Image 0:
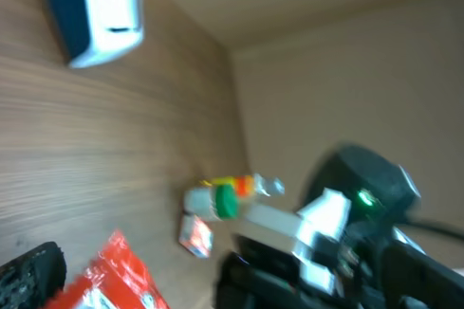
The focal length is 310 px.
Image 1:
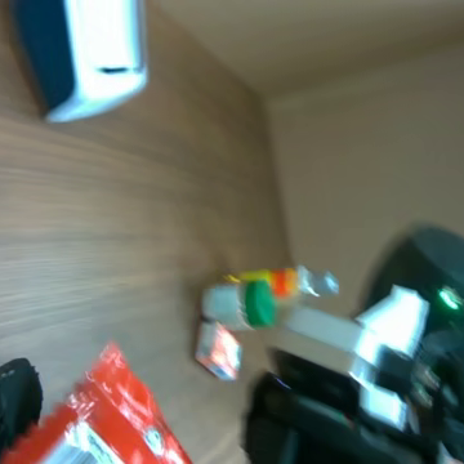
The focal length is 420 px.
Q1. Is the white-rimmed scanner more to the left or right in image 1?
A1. Left

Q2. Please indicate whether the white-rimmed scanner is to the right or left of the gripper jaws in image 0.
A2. Left

